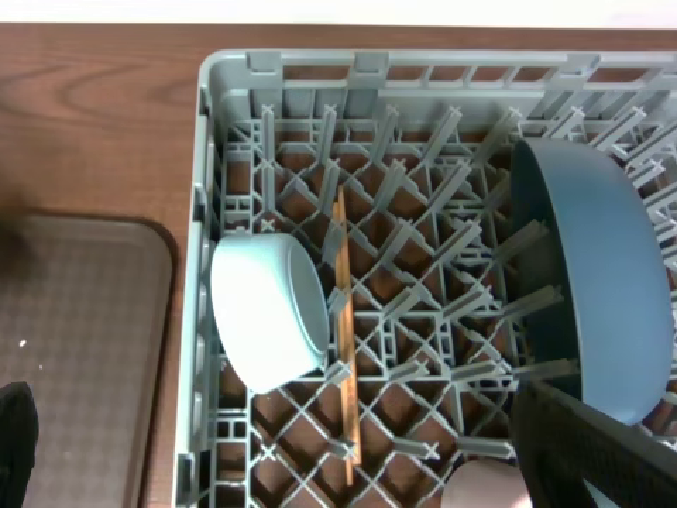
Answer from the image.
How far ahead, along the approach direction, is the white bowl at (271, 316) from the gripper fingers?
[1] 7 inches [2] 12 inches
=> 1
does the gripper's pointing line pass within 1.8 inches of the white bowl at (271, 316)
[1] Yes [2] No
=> 2
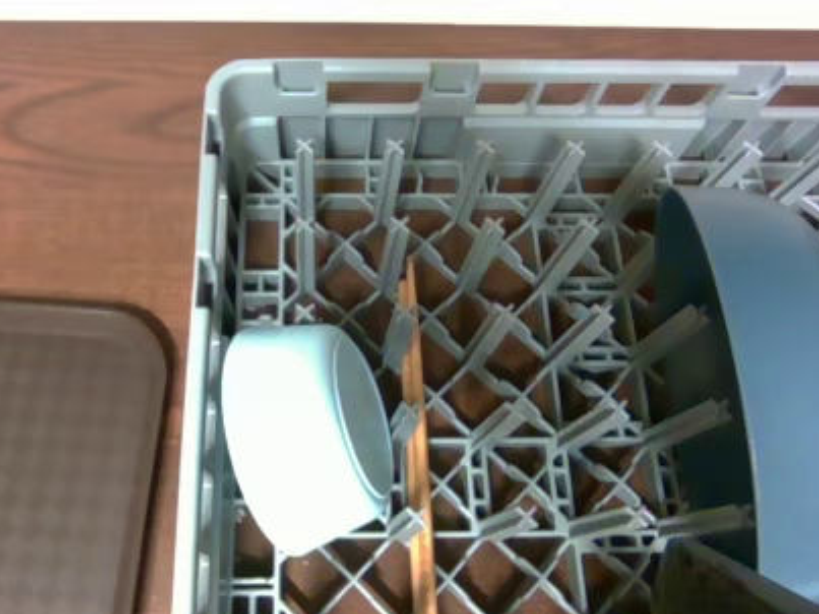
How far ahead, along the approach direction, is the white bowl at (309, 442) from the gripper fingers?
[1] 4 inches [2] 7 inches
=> 2
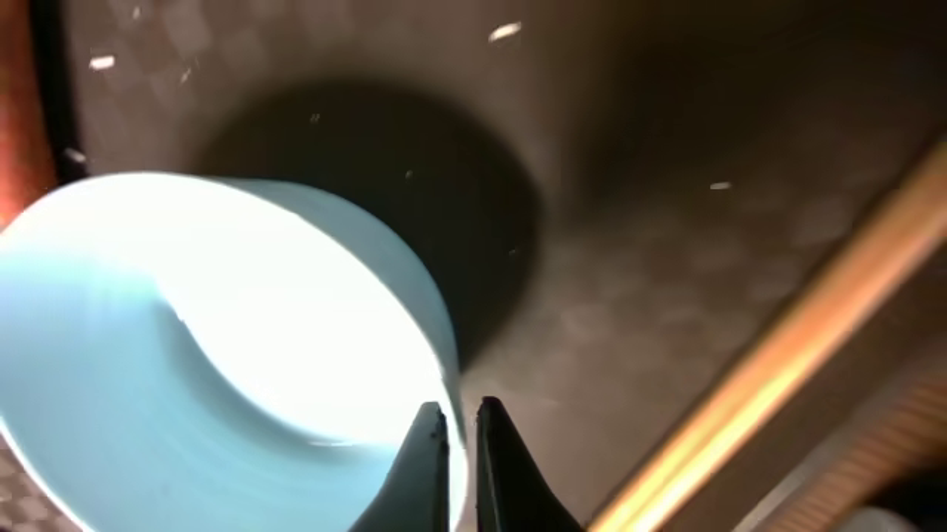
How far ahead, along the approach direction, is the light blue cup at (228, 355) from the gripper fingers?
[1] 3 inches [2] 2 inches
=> 2
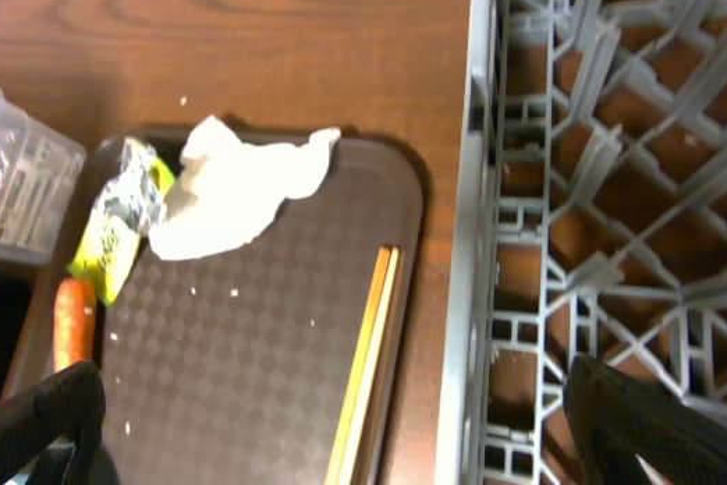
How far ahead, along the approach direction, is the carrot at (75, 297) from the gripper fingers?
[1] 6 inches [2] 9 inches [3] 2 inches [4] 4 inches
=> 2
